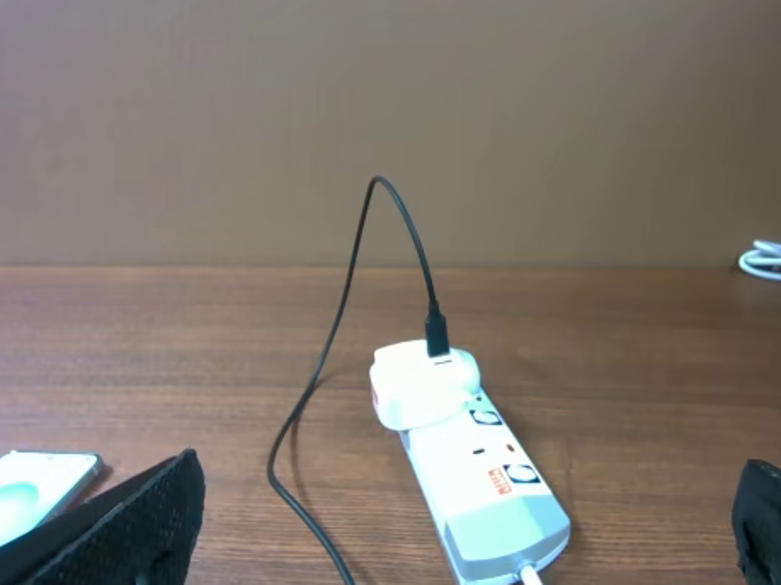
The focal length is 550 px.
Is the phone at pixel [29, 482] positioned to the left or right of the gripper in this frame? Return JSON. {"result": "left"}
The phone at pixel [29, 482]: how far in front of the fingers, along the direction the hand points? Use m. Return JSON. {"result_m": 0.176}
